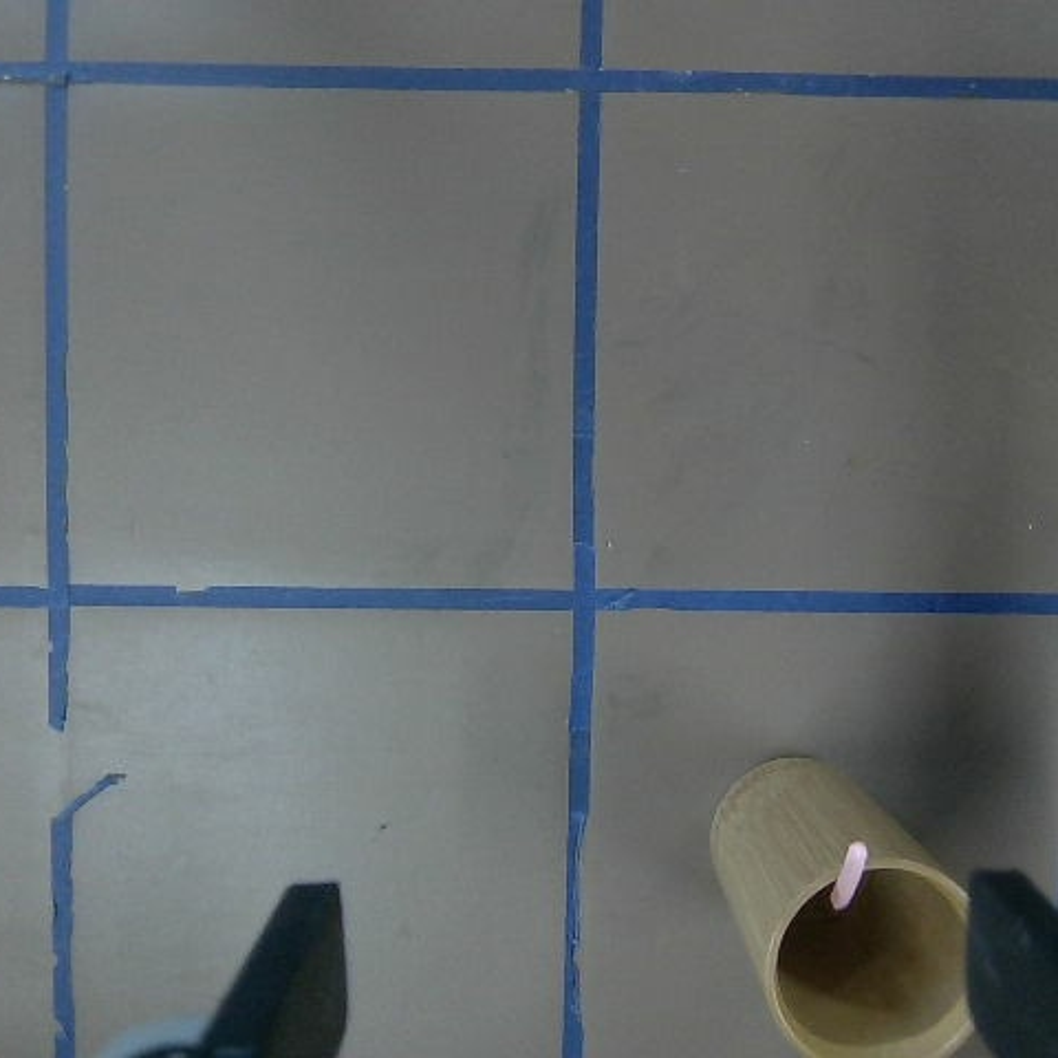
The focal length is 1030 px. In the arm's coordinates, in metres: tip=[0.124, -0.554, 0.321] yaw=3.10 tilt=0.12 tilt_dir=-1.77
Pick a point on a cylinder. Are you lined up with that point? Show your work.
Cylinder: at (860, 979)
Spot straight below the gripper: (589, 654)
Offset right in the picture ≈ 0.110 m
Offset up in the picture ≈ -0.133 m
Picture right, in the arm's axes = (cos(yaw), sin(yaw)) = (cos(3.10), sin(3.10)) = (-0.999, 0.042)
Picture up, in the arm's axes = (-sin(yaw), cos(yaw)) = (-0.042, -0.999)
Move = offset right · picture right + offset up · picture up = 0.110 · (-0.999, 0.042) + (-0.133) · (-0.042, -0.999) = (-0.104, 0.137) m
New position = tip + move = (0.124, -0.554) + (-0.104, 0.137) = (0.020, -0.417) m
Length of the move = √((-0.104)² + 0.137²) = 0.172 m
Lined up (within 0.02 m)? 0.172 ≥ 0.02, so no
